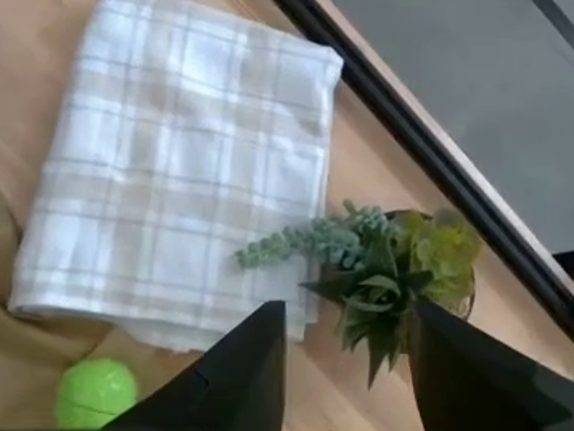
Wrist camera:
Q1. Across, is the white cloth @ x=185, y=166 bigger than 0.3 meters? True or false?
A1. False.

Q2. what is distance of the white cloth @ x=185, y=166 to the camera
Measure in m. A rough figure will do.
A2. Approx. 0.38 meters.

Q3. Can you tell how far the small potted plant @ x=396, y=256 is from the camera? Measure in m. A rough figure will do.
A3. Approx. 0.35 meters.

Q4. Give an estimate of the distance between the small potted plant @ x=396, y=256 and the white cloth @ x=185, y=166. Measure in m. A rough figure will do.
A4. Approx. 0.16 meters.

